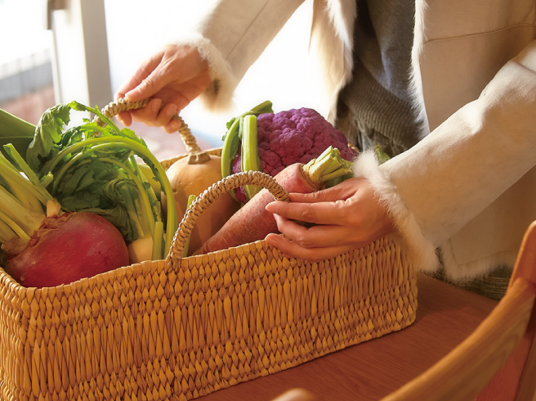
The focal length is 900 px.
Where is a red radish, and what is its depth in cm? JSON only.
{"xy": [265, 220], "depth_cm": 103.4}
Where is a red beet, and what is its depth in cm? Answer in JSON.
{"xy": [69, 250], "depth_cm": 95.1}
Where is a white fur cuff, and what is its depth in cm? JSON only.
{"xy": [397, 212], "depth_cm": 99.9}
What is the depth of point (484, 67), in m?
1.108
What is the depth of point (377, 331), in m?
1.064
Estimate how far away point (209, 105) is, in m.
1.314
